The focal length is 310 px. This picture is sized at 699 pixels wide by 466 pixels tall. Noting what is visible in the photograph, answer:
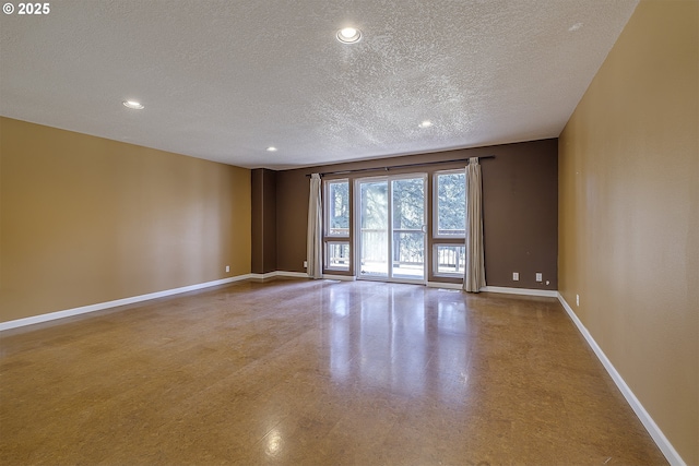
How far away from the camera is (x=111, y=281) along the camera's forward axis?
4.62 meters

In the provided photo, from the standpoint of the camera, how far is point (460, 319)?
153 inches

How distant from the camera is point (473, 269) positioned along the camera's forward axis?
530cm

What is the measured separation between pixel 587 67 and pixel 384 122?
209 centimetres

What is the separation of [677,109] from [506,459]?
1.90m

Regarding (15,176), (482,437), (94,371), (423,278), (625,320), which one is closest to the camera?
(482,437)

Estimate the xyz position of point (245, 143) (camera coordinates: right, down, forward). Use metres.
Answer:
(-1.65, -1.41, 4.90)

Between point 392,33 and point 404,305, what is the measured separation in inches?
139

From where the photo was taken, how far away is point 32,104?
3238 mm

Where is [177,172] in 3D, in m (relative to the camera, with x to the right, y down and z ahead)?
(-3.06, -1.07, 5.53)

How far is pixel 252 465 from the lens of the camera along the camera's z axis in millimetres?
1529

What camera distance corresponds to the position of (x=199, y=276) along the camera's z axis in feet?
19.6

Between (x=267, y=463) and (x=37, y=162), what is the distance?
464 cm

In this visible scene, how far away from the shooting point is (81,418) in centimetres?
192

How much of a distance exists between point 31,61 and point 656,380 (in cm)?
470

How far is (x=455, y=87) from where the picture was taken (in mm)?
2982

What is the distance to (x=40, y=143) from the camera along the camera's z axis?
389 centimetres

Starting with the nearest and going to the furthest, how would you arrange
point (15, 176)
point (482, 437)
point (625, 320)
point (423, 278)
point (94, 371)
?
point (482, 437)
point (625, 320)
point (94, 371)
point (15, 176)
point (423, 278)

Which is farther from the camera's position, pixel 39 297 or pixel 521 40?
pixel 39 297

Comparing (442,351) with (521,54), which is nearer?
(521,54)

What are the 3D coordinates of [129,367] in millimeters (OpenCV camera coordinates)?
(-1867, 1140, 2635)

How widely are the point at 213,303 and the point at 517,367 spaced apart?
4.12m

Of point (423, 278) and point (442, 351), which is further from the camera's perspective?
point (423, 278)
